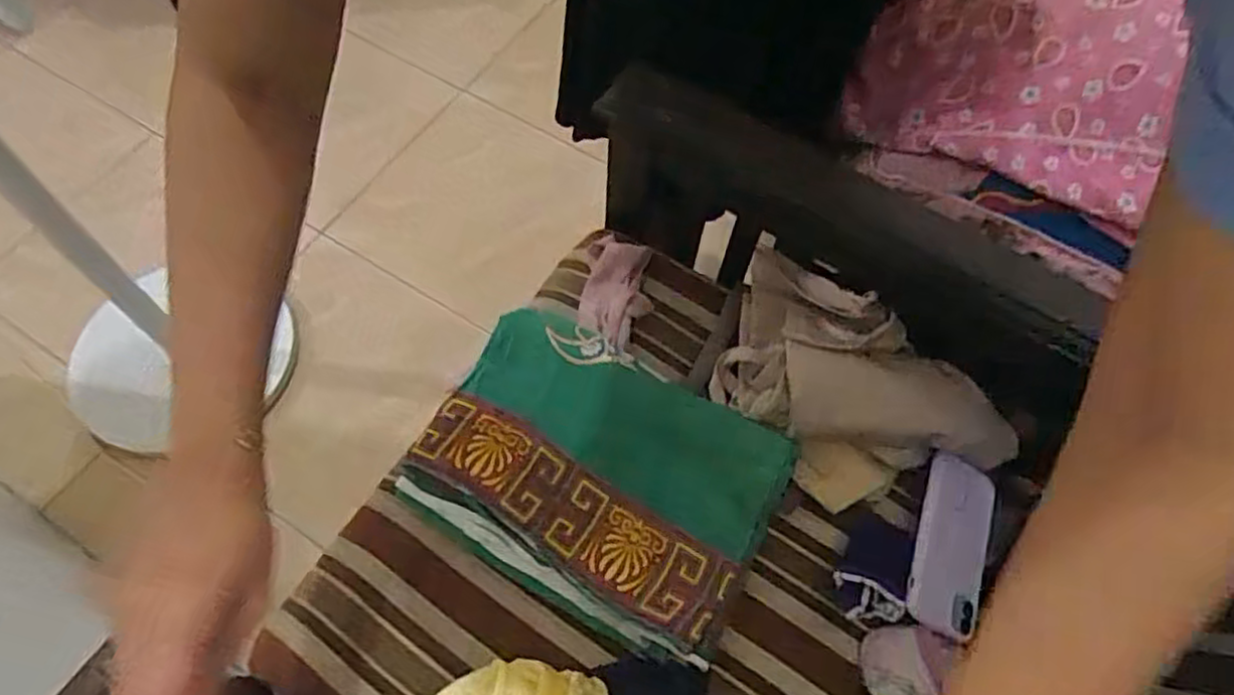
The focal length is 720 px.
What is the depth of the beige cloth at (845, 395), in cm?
63.6
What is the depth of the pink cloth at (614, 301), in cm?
72.6
